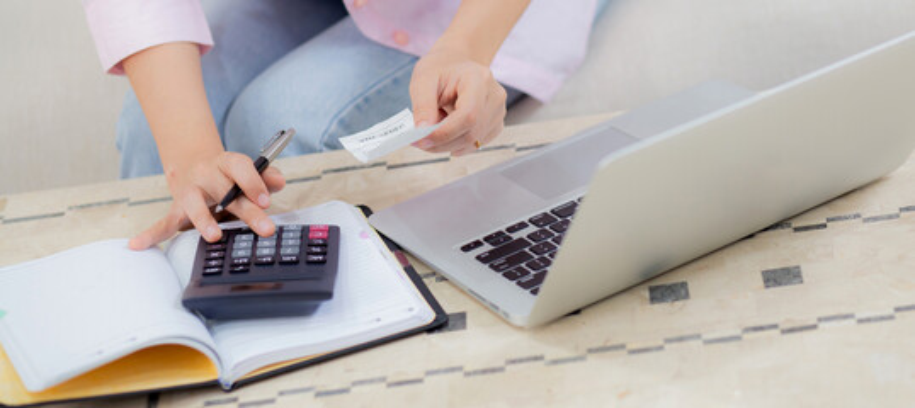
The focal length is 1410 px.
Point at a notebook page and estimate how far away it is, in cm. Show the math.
Position in the image: (337, 317)
Edges: (221, 357), (398, 266)
Size in pixels = sqrt((398 - 221)^2 + (357 - 266)^2) = 199 px
Actual size ≈ 15.1 cm
Depth = focal length * actual size / size in pixels = 1410 * 15.1 / 199 = 107.0 cm
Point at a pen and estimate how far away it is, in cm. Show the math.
Position in the image: (261, 164)
Edges: (216, 213), (291, 128)
Size in pixels = sqrt((291 - 216)^2 + (213 - 128)^2) = 113 px
Actual size ≈ 9.6 cm
Depth = focal length * actual size / size in pixels = 1410 * 9.6 / 113 = 119.8 cm
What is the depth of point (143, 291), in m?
1.060
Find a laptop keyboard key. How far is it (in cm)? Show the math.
Position in the image: (504, 250)
Edges: (477, 259), (529, 242)
Size in pixels = sqrt((529 - 477)^2 + (259 - 242)^2) = 55 px
Actual size ≈ 4.3 cm
Depth = focal length * actual size / size in pixels = 1410 * 4.3 / 55 = 110.2 cm
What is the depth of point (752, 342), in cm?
99.8
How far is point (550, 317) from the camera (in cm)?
104.2
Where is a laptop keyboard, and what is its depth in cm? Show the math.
Position in the image: (524, 247)
Edges: (488, 267), (580, 201)
Size in pixels = sqrt((580 - 488)^2 + (267 - 201)^2) = 113 px
Actual size ≈ 8.9 cm
Depth = focal length * actual size / size in pixels = 1410 * 8.9 / 113 = 111.1 cm
